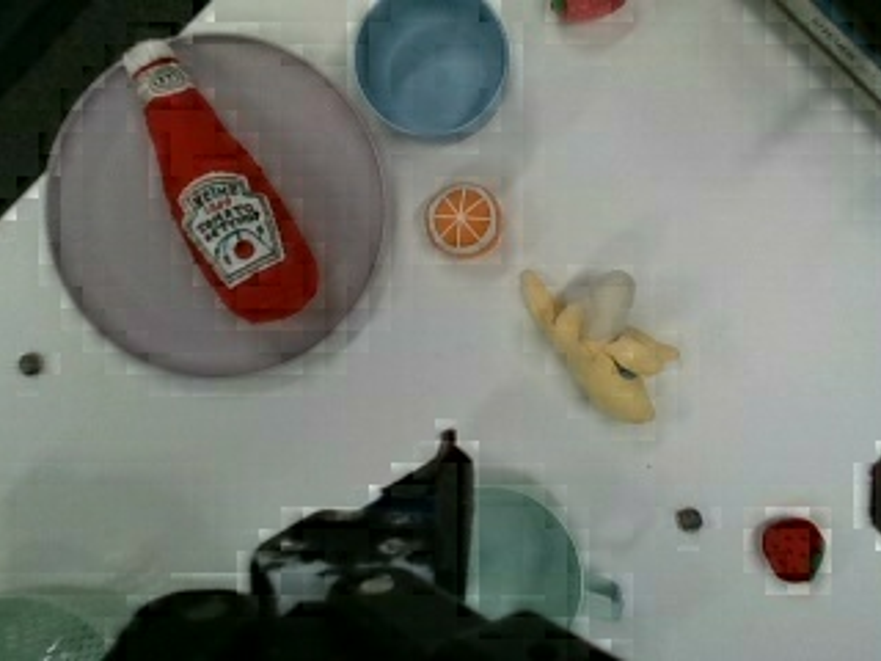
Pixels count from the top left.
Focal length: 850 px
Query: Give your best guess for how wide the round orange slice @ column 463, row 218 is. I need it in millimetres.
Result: about 50 millimetres
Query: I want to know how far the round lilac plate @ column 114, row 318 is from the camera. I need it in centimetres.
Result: about 58.6 centimetres
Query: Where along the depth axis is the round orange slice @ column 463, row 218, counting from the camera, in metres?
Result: about 0.597 metres
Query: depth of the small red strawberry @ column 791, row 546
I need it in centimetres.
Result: about 60.4 centimetres
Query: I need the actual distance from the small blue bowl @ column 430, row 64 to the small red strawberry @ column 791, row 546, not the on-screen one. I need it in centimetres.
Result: about 42.6 centimetres
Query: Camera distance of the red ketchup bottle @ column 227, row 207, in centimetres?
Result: about 52.9 centimetres
